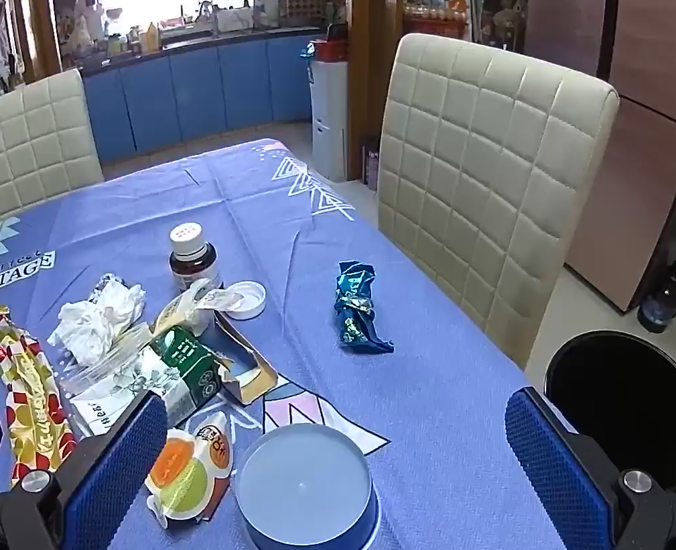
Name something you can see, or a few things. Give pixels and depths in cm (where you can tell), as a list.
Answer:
- small orange-and-yellow packet [189, 473]: 20.6 cm
- small open box [243, 369]
- round blue lid [307, 496]: 18.3 cm
- blue foil wrapper [360, 308]: 33.4 cm
- crumpled white tissue [99, 318]: 31.3 cm
- red-and-gold wrapper [25, 389]: 25.6 cm

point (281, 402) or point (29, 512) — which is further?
point (281, 402)

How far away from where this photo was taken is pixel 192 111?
9.504 feet

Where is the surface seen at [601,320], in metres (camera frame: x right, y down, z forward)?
(1.054, 0.178, 1.402)

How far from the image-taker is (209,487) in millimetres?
212

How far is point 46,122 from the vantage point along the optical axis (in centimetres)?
65.4

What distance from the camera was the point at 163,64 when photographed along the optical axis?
257.6 centimetres

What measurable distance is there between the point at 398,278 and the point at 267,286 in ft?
0.42

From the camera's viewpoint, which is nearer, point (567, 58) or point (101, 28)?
point (567, 58)

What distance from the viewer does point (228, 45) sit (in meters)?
2.71

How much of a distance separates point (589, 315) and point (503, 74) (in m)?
1.31

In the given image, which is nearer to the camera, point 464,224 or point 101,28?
point 464,224

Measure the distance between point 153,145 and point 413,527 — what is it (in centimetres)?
329.1

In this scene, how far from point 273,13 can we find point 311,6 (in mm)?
349

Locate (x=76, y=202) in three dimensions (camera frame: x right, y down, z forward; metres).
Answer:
(-0.428, -0.121, 0.572)

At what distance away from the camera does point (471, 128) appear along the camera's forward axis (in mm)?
547

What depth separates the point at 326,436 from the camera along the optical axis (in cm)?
21.0

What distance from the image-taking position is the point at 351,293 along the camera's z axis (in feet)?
1.12
